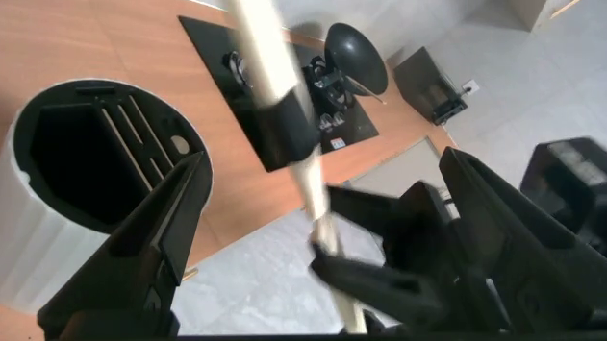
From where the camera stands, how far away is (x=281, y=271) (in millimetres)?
1589

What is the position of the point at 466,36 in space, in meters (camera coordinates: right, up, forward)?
(0.885, 0.728, 1.672)

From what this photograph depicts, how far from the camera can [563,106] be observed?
1533mm

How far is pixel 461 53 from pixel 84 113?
1.89 m

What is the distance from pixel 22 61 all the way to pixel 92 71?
0.09 meters

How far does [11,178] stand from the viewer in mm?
189

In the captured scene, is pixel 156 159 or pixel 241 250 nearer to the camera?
pixel 156 159

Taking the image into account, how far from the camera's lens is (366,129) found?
113.4cm

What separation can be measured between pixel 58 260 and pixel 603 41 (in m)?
2.08

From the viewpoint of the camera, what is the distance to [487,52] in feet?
5.38

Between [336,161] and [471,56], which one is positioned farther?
[471,56]

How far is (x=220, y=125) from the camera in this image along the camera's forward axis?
637mm

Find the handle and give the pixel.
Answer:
(285, 103)

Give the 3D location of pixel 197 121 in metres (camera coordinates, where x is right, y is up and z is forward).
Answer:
(-0.201, 0.093, 0.589)

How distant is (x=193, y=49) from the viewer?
2.300ft

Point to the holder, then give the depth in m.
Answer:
(25,248), 0.219 m

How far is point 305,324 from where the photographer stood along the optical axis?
61.67 inches

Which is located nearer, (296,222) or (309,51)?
(309,51)

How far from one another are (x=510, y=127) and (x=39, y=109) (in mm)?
1951
